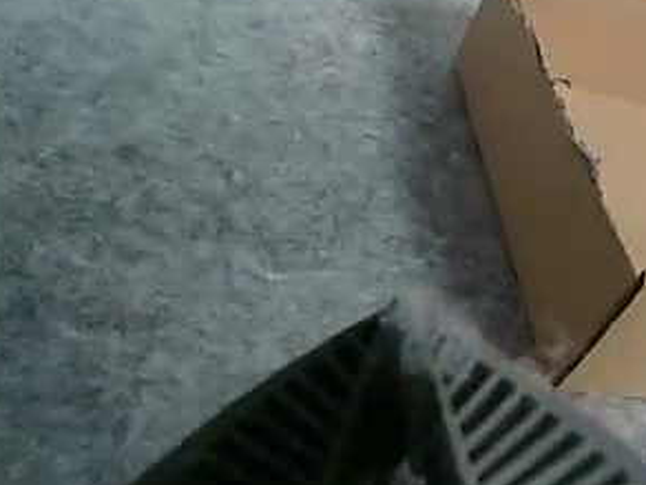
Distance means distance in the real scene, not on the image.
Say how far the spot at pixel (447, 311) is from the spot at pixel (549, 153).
5.7 centimeters
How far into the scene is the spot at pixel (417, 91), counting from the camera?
35.3 centimeters
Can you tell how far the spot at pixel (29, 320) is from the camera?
24.1 centimeters
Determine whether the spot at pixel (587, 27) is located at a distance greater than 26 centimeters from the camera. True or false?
True
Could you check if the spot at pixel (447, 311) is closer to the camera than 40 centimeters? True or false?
True
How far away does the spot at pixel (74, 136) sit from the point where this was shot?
28.5 centimeters
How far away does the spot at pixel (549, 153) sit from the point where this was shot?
29.2 centimeters
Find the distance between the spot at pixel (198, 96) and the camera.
31.3 centimeters
